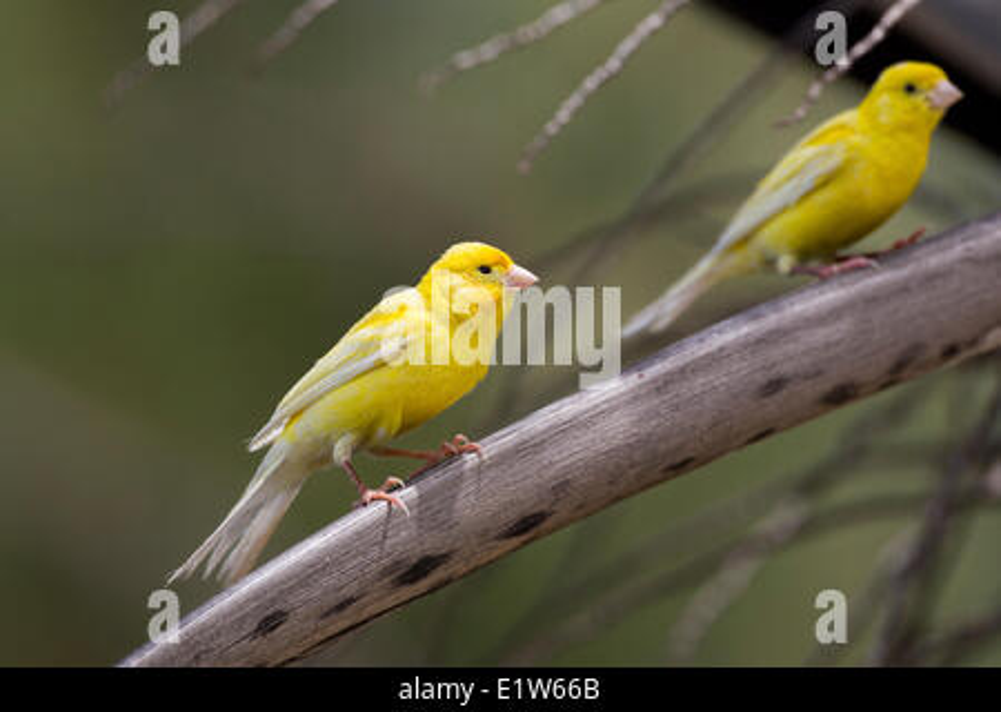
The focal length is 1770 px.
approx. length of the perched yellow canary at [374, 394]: 120mm
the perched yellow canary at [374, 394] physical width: 39mm
